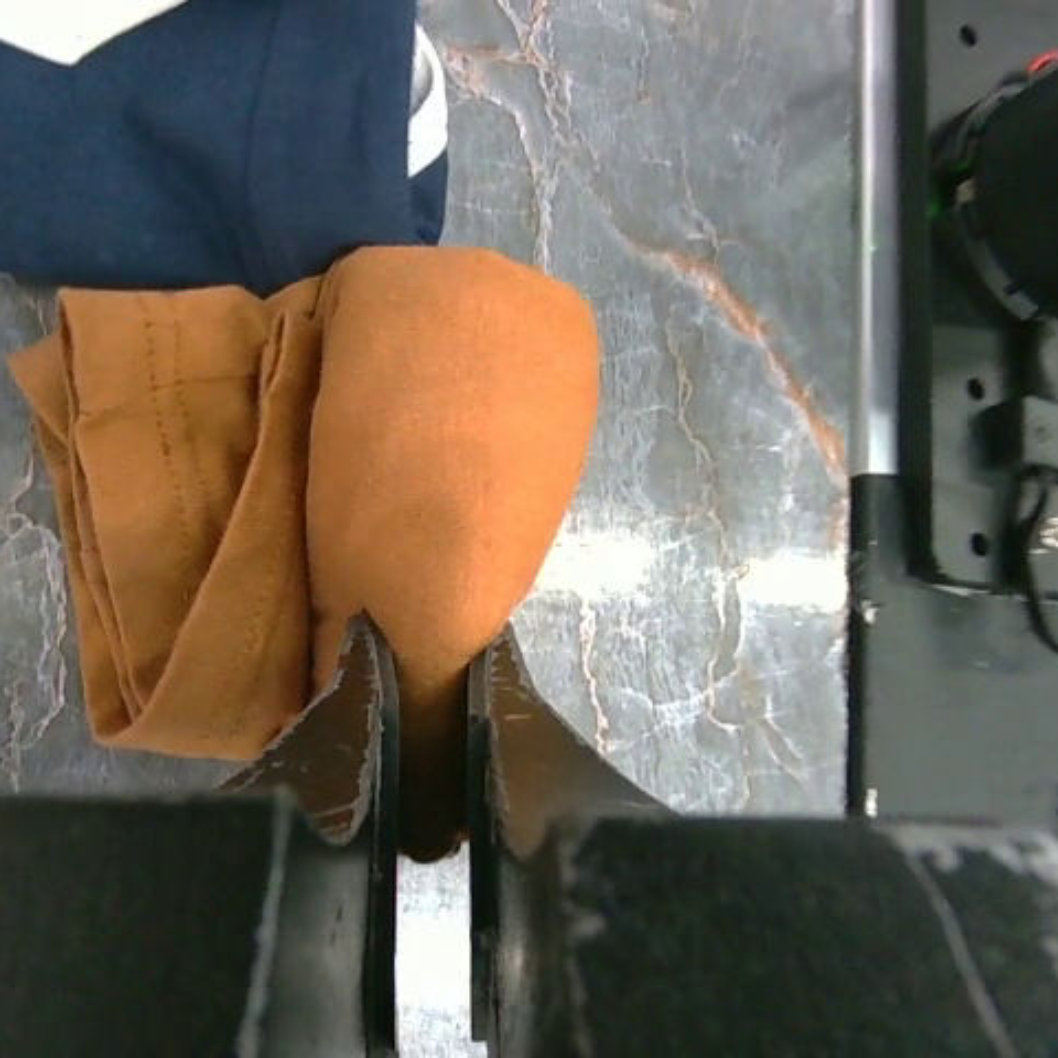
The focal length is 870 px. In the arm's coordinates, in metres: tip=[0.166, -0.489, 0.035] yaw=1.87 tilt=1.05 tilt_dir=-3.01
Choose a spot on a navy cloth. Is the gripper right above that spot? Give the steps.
Navy cloth: pixel (109, 111)
Spot straight below the gripper: (404, 644)
Offset right in the picture ≈ -0.060 m
Offset up in the picture ≈ 0.095 m
Picture right, in the arm's axes = (cos(yaw), sin(yaw)) = (cos(1.87), sin(1.87)) = (-0.295, 0.956)
Picture up, in the arm's axes = (-sin(yaw), cos(yaw)) = (-0.956, -0.295)
Move = offset right · picture right + offset up · picture up = -0.060 · (-0.295, 0.956) + 0.095 · (-0.956, -0.295) = (-0.073, -0.085) m
Target = tip + move = (0.166, -0.489) + (-0.073, -0.085) = (0.093, -0.574) m
Length of the move = √((-0.073)² + (-0.085)²) = 0.112 m
Lined up (within 0.02 m)? 0.112 ≥ 0.02, so no
